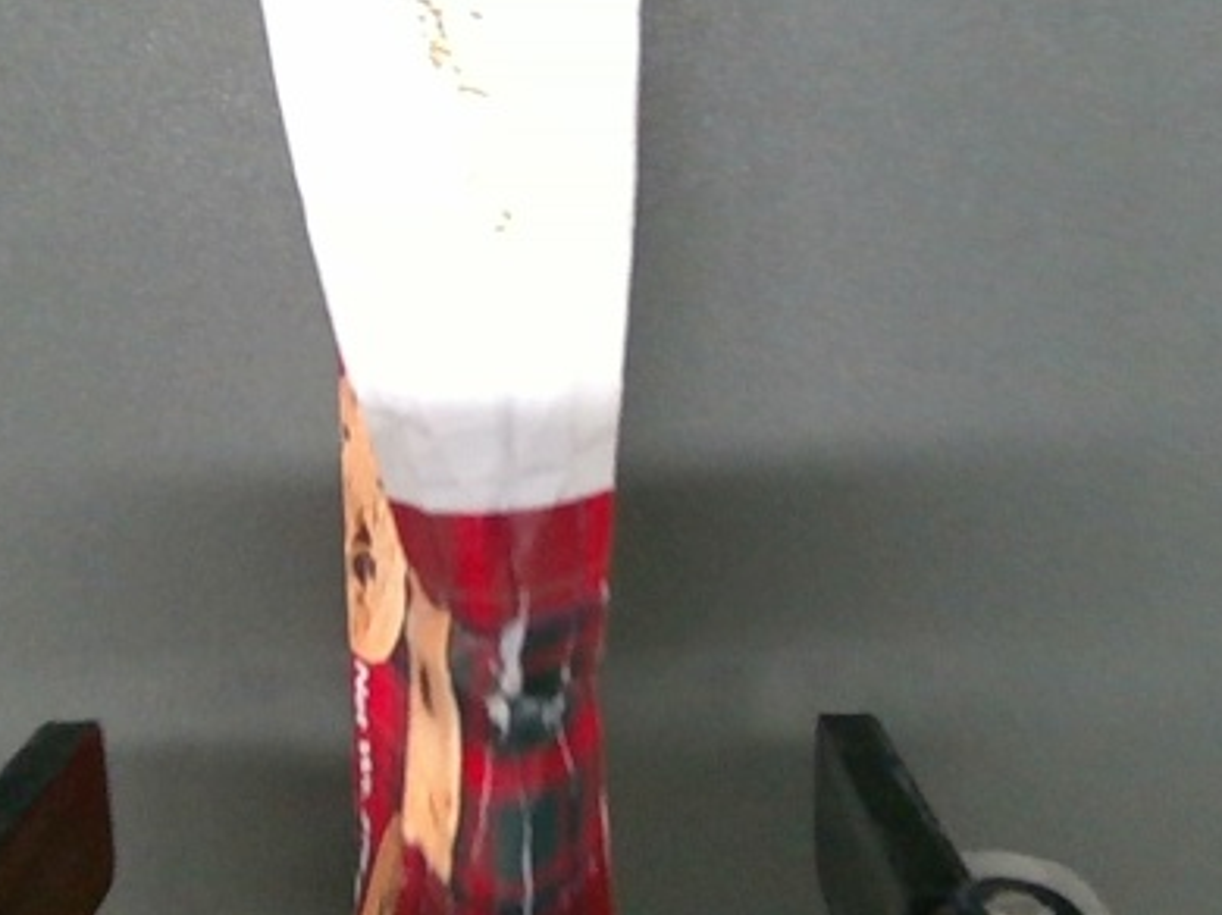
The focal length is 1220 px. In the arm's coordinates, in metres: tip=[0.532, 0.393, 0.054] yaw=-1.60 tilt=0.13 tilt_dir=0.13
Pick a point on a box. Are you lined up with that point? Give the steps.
Box: pixel (459, 346)
Spot straight below the gripper: (451, 722)
Offset right in the image ≈ 0.005 m
Offset up in the image ≈ 0.052 m
Image right, in the arm's axes = (cos(yaw), sin(yaw)) = (cos(-1.60), sin(-1.60)) = (-0.029, -1.000)
Image up, in the arm's axes = (-sin(yaw), cos(yaw)) = (1.000, -0.029)
Move = offset right × image right + offset up × image up = 0.005 × (-0.029, -1.000) + 0.052 × (1.000, -0.029) = (0.052, -0.007) m
New position = tip + move = (0.532, 0.393) + (0.052, -0.007) = (0.584, 0.386) m
Length of the move = √(0.052² + (-0.007)²) = 0.052 m
Lined up (within 0.02 m)? 0.052 ≥ 0.02, so no
